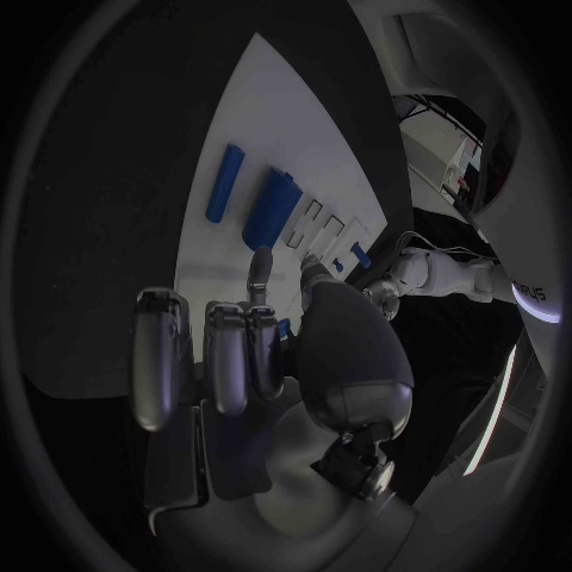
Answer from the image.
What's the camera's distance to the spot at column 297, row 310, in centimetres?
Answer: roughly 35.5 centimetres
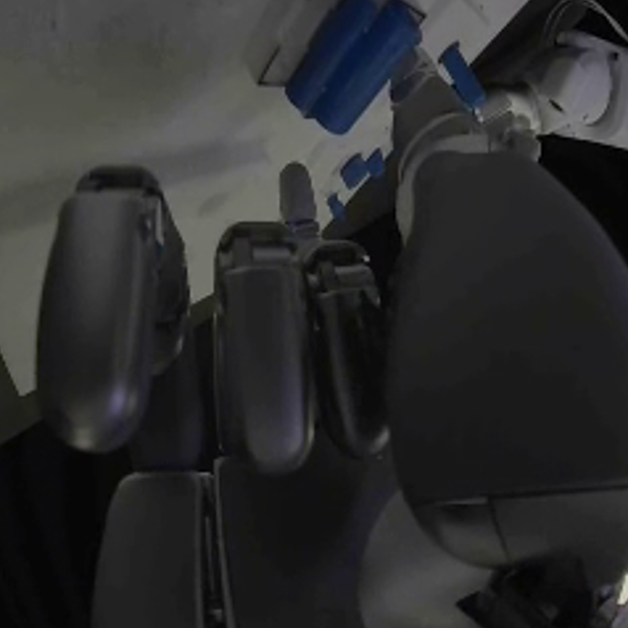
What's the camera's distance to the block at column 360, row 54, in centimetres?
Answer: roughly 12.9 centimetres
